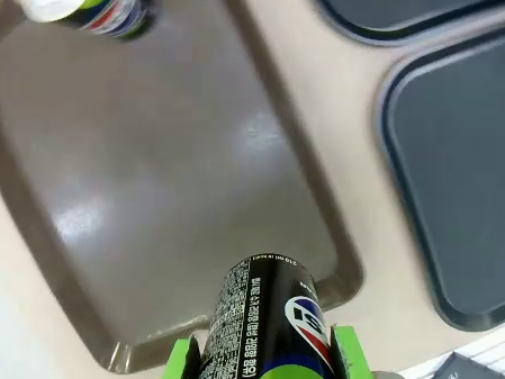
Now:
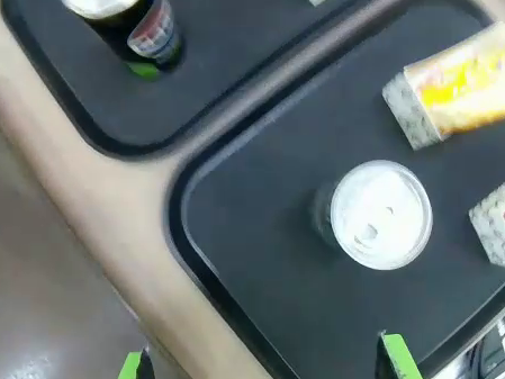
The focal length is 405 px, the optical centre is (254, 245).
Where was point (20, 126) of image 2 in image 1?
out of view
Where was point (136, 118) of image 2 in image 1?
[365, 3]
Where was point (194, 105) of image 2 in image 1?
[422, 10]
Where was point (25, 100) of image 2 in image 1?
out of view
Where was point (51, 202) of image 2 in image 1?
[257, 57]
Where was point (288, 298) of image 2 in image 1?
[456, 206]
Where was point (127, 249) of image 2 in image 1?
[327, 122]
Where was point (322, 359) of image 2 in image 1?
[463, 267]
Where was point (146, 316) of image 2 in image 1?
[327, 190]
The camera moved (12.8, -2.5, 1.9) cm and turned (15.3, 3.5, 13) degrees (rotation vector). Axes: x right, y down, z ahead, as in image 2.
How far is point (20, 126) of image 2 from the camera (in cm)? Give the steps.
Match in image 1: out of view, so can't triangulate
Estimated depth ~ 30.5 cm
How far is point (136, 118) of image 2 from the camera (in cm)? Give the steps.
Match in image 1: (365, 3)
Lens distortion: too large to triangulate
Estimated depth ~ 30.4 cm
